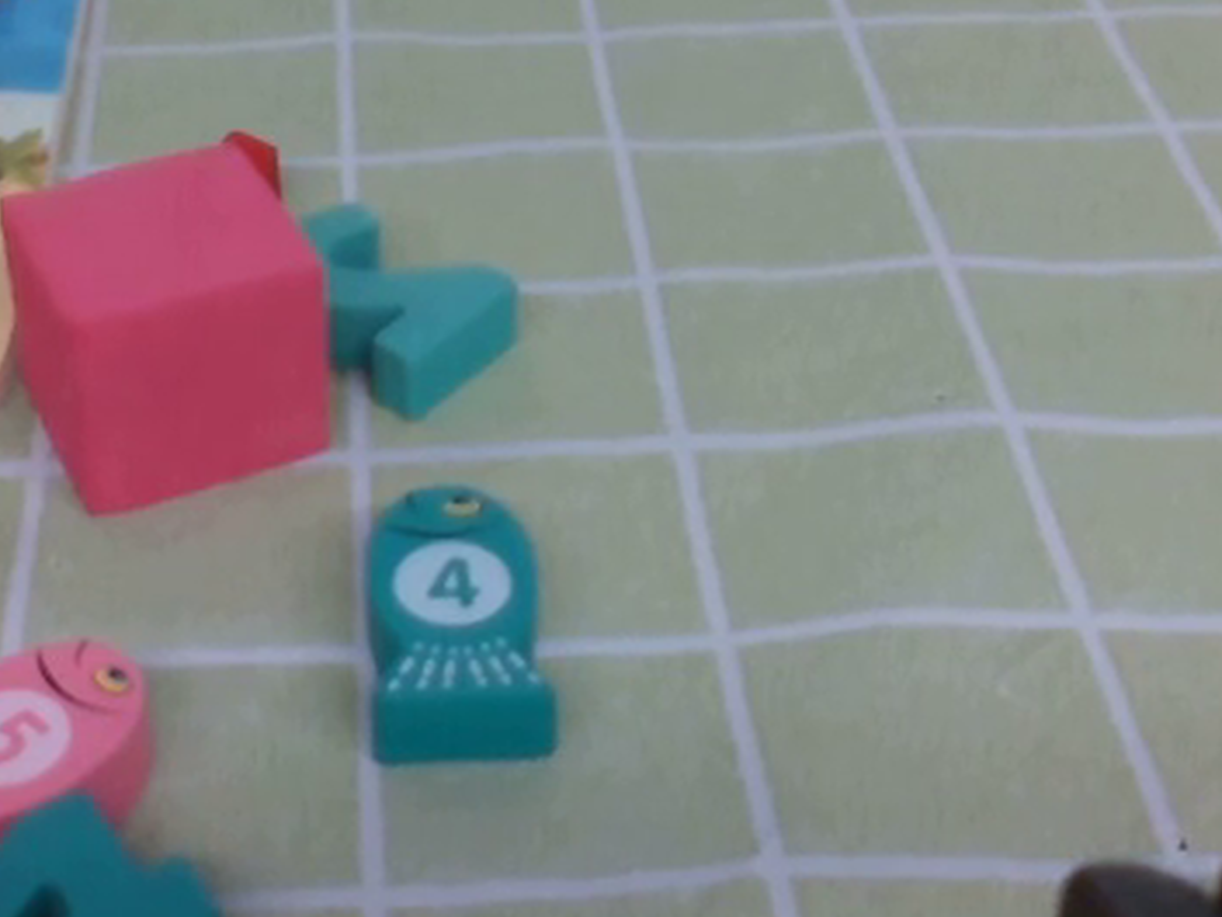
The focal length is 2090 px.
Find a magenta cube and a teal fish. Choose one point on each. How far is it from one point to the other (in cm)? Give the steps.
Magenta cube: at (168, 276), depth ≈ 29.0 cm
Teal fish: at (453, 581), depth ≈ 27.8 cm
Difference in the image plane ≈ 5.7 cm
Depth difference = 29.0 − 27.8 = 1.2 cm
Distance = √(difference in the image plane² + depth difference²) = √(5.7² + 1.2²) = 5.8 cm
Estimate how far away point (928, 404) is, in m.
0.326
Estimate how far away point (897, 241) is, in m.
0.360
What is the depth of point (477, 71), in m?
0.403
